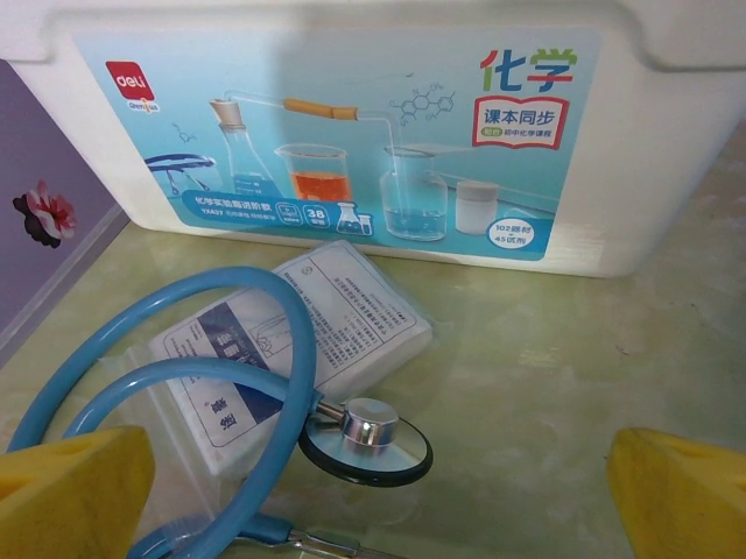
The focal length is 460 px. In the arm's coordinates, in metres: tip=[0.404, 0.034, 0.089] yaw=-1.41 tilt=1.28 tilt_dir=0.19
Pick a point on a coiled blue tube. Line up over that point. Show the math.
Coiled blue tube: pixel (218, 535)
Where the gripper would land: (396, 530)
Error right in the image ≈ -0.050 m
Error up in the image ≈ -0.008 m
Image right, in the arm's axes = (cos(yaw), sin(yaw)) = (cos(-1.41), sin(-1.41)) = (0.160, -0.987)
Image up, in the arm's axes = (-sin(yaw), cos(yaw)) = (0.987, 0.160)
Move = error right × image right + error up × image up = -0.050 × (0.160, -0.987) + (-0.008) × (0.987, 0.160) = (-0.016, 0.048) m
Target = tip + move = (0.404, 0.034) + (-0.016, 0.048) = (0.388, 0.082) m
Distance to move = √((-0.016)² + 0.048²) = 0.051 m
Lined up to begin with (within 0.02 m)? 0.051 ≥ 0.02, so no
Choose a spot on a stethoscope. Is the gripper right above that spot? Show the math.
Stethoscope: pixel (358, 441)
Where the gripper would land: (396, 530)
Error right in the image ≈ -0.011 m
Error up in the image ≈ 0.020 m
Image right, in the arm's axes = (cos(yaw), sin(yaw)) = (cos(-1.41), sin(-1.41)) = (0.160, -0.987)
Image up, in the arm's axes = (-sin(yaw), cos(yaw)) = (0.987, 0.160)
Move = error right × image right + error up × image up = -0.011 × (0.160, -0.987) + 0.020 × (0.987, 0.160) = (0.018, 0.014) m
Target = tip + move = (0.404, 0.034) + (0.018, 0.014) = (0.422, 0.048) m
Distance to move = √(0.018² + 0.014²) = 0.023 m
Lined up (within 0.02 m)? 0.023 ≥ 0.02, so no
